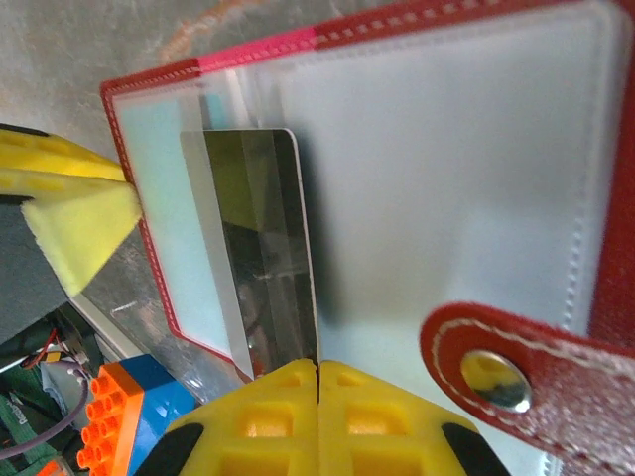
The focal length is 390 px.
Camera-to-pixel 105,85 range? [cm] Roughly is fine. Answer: 14 cm
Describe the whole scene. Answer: Yellow gripper fingers are at the bottom of the view, in front of an open card holder with red stitched edges, clear sleeves and a snap-button strap. A dark, glossy card sticks up from one of the sleeves. The holder lies on a worn grey surface, with orange and blue toy blocks and some cables at the lower left.
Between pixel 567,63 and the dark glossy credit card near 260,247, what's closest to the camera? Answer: Pixel 567,63
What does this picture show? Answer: A close-up from a gripper's camera shows a red-edged card holder with clear plastic sleeves and a dark card partly tucked inside.
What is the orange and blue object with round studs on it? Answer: It is a set of toy building blocks joined together.
